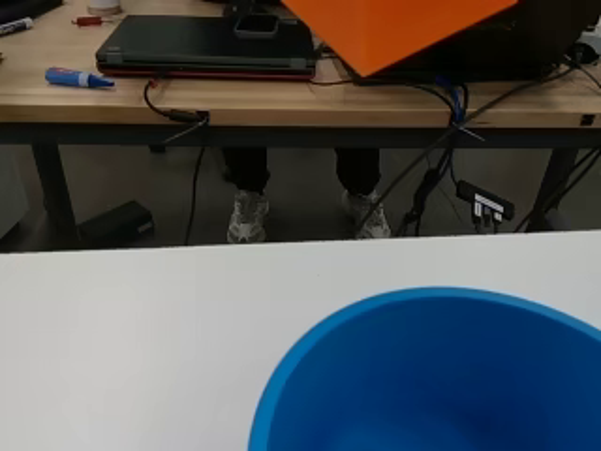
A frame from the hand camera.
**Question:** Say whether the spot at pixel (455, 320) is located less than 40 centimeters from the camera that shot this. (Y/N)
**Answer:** Y

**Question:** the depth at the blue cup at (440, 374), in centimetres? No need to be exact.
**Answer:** 29

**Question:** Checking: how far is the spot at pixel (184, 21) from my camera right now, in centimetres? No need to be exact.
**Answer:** 111

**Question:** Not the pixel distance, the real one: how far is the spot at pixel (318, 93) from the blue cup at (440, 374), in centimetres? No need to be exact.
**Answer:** 75

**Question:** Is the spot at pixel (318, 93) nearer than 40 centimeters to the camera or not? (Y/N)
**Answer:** N

